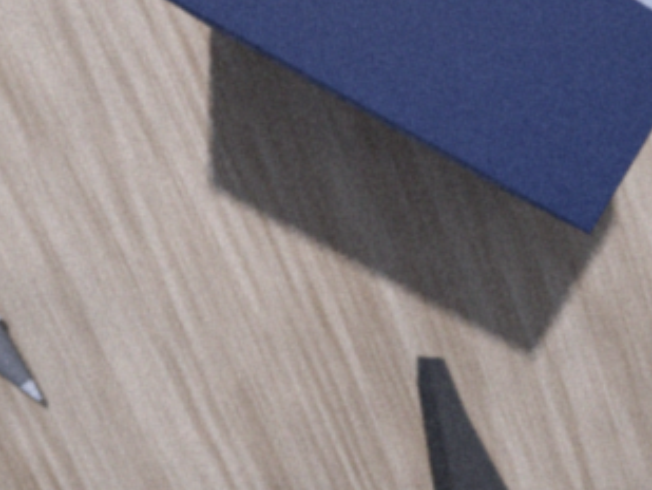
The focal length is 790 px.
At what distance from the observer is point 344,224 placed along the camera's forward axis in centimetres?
23.7

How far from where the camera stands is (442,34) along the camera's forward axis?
160mm

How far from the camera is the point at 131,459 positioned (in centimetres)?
25.1

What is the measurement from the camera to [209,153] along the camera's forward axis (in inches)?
9.24

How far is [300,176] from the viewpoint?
23.5 centimetres

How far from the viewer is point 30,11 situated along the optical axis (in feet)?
0.753

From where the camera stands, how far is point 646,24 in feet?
0.521

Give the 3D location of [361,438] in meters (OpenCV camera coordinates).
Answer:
(0.012, 0.062, 0.248)

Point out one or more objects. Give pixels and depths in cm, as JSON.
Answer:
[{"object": "box", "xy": [423, 7], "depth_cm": 16.0}]

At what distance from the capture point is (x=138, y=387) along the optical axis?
0.811 ft
